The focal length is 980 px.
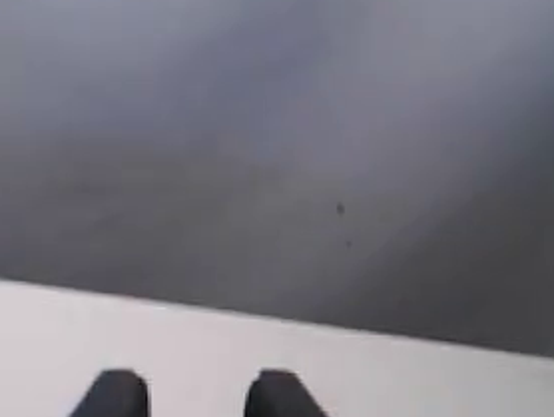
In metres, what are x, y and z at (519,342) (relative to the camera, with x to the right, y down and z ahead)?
(0.236, 0.132, 0.995)

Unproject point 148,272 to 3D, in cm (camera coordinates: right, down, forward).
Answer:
(-12.6, 6.3, 95.2)

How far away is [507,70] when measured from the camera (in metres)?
0.82

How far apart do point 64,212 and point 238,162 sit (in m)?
0.17

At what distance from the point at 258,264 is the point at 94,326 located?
0.36 meters

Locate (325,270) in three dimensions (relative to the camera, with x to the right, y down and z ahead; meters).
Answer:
(0.046, 0.059, 0.942)

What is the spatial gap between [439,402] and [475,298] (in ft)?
1.28

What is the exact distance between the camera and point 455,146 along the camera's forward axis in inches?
33.74

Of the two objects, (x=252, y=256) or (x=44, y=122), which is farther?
(x=252, y=256)

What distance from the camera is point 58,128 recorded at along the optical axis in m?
0.85

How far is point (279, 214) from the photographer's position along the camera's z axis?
90.4cm

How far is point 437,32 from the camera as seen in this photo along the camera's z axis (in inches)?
31.39

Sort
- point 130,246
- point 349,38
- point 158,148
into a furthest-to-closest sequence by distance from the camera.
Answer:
point 130,246
point 158,148
point 349,38

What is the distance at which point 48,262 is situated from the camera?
95.1 centimetres

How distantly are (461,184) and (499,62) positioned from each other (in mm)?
119

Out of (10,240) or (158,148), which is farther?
(10,240)

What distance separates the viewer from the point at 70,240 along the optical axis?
0.93 m

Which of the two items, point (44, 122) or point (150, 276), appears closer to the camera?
point (44, 122)

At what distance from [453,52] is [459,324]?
0.30 m

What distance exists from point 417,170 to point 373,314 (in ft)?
0.58

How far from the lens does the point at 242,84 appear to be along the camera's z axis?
82.3 cm

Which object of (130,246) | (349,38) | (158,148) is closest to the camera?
(349,38)

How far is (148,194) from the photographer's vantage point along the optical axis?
89.3 cm
